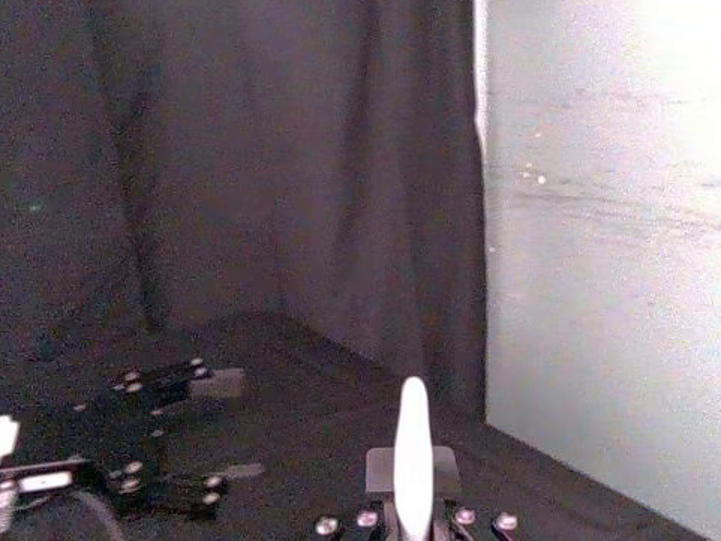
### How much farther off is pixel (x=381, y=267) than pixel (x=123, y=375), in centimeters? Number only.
51

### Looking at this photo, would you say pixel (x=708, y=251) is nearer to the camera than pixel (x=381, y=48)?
Yes.

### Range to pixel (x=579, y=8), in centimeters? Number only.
70

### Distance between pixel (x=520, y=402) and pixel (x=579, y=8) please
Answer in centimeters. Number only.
56

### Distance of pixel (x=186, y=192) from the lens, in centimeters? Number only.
77

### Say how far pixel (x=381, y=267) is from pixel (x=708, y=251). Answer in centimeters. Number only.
43

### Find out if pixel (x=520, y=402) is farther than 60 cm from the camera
Yes.

